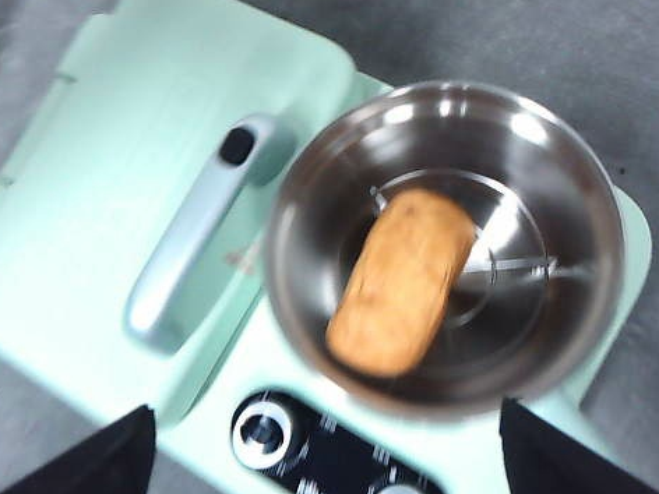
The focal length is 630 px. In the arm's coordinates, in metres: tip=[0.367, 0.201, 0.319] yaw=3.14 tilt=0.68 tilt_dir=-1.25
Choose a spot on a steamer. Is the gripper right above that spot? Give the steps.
Steamer: pixel (574, 191)
Spot straight below the gripper: (430, 437)
Gap right in the picture: about 0.069 m
Gap up in the picture: about 0.096 m
Picture right, in the arm's axes = (cos(yaw), sin(yaw)) = (cos(3.14), sin(3.14)) = (-1.000, 0.002)
Picture up, in the arm's axes = (-sin(yaw), cos(yaw)) = (-0.002, -1.000)
Move = gap right * picture right + gap up * picture up = 0.069 * (-1.000, 0.002) + 0.096 * (-0.002, -1.000) = (-0.069, -0.096) m
Target = tip + move = (0.367, 0.201) + (-0.069, -0.096) = (0.298, 0.105) m
Length of the move = sqrt((-0.069)^2 + (-0.096)^2) = 0.118 m
Lined up (within 0.02 m)? 0.118 >= 0.02, so no
